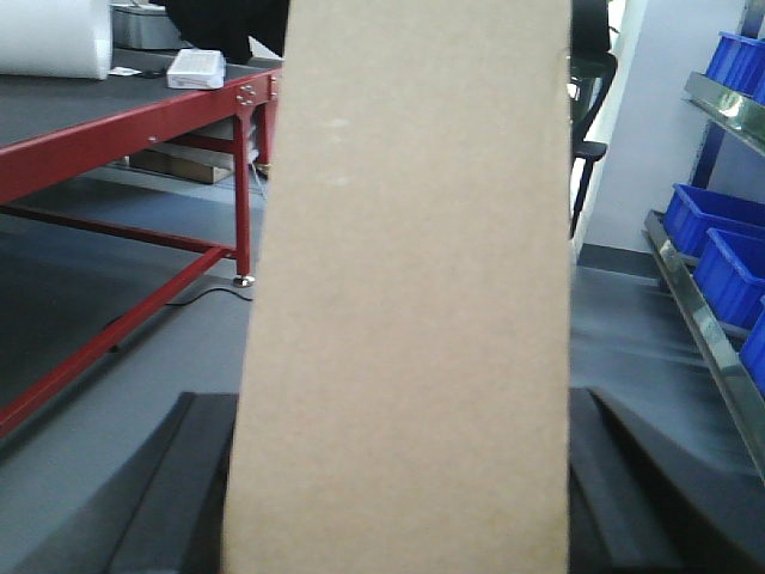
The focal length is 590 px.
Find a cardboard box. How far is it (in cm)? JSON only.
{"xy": [408, 298], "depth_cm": 8.1}
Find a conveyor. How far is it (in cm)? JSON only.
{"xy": [83, 101], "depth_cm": 152.7}
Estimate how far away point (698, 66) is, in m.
2.221
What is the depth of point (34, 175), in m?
1.203
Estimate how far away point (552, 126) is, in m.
0.086
